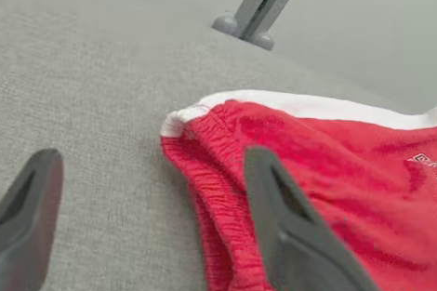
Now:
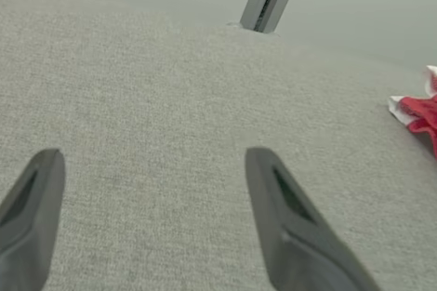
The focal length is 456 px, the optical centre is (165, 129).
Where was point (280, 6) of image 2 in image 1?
[279, 4]
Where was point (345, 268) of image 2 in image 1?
on the gripper
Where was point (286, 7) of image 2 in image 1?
[285, 7]
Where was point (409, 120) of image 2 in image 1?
hidden
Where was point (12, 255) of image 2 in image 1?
on the gripper
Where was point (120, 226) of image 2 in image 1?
out of view
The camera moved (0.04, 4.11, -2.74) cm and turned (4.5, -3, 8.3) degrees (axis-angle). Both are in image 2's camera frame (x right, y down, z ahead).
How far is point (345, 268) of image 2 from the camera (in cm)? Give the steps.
Match in image 1: it moves with the camera, so can't triangulate
Depth by eye ≈ 7.1 cm
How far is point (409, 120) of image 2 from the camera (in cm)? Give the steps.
Match in image 1: hidden, so can't triangulate
Depth by eye ≈ 34.2 cm
